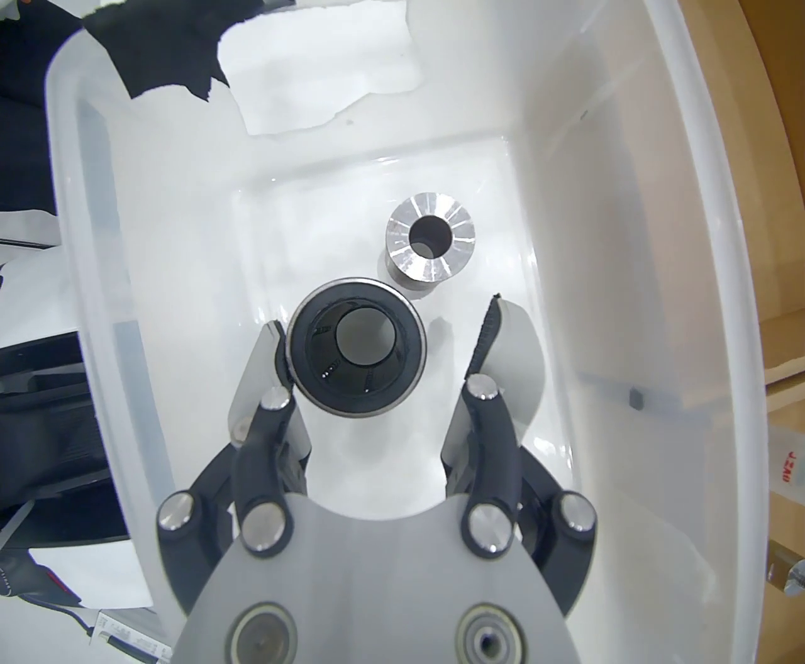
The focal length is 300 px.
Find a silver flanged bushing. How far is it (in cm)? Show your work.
Pixel: (430, 244)
Edges: (430, 192), (430, 288)
Span in the image = 288 − 192 = 96 px
Real span ≈ 4.1 cm
Depth = focal length × real span / span in the image = 300 × 4.1 / 96 = 12.8 cm
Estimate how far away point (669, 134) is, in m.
0.087
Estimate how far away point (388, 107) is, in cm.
13.8
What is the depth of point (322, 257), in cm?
17.6
